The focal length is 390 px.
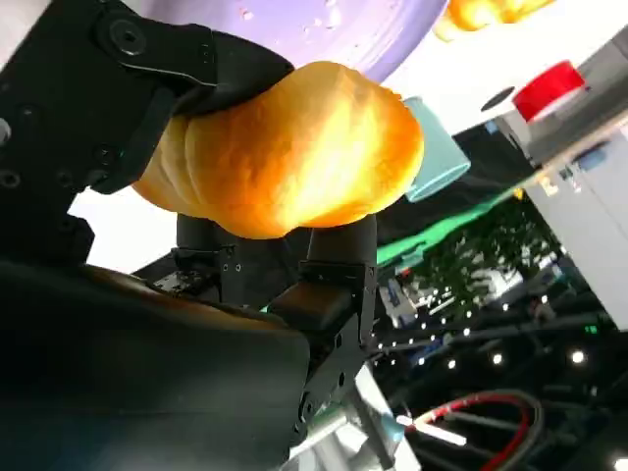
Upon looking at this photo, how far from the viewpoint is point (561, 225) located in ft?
7.26

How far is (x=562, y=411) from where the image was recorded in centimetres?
375.4

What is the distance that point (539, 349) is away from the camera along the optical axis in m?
4.72

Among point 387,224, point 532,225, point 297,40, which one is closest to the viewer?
point 297,40

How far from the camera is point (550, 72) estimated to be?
60.3cm

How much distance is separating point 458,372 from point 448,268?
1715 millimetres

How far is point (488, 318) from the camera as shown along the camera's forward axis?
4.94 metres

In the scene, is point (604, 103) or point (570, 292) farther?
point (570, 292)

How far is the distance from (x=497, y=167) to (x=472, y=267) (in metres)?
3.52

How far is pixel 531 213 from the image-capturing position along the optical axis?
3802 millimetres

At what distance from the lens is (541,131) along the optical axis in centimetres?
194.9

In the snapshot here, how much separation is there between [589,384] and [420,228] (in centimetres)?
422.2

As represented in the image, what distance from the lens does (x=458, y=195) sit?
892mm

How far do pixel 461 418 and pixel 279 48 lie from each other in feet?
18.73

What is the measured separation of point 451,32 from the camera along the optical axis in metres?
0.32

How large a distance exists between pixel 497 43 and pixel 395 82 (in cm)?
13.3

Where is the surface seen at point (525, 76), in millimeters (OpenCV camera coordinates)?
(320, -248, 576)

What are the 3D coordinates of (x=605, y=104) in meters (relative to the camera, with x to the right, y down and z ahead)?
(1.364, -0.632, 1.779)

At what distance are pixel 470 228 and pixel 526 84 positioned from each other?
376.7 cm

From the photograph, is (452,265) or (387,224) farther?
(452,265)

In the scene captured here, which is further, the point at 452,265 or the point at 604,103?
the point at 452,265

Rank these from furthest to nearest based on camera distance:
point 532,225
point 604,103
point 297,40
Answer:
point 532,225 > point 604,103 > point 297,40

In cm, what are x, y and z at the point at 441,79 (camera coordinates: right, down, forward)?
(14.5, -18.2, 43.6)
